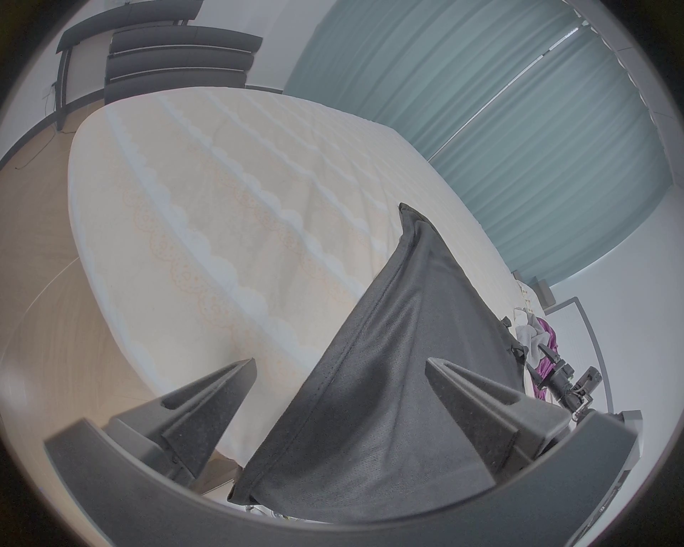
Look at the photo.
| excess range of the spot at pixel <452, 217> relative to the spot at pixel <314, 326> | 16.9 inches. |
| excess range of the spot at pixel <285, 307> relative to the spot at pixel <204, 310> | 1.2 inches. |
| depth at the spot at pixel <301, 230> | 6.3 inches. |
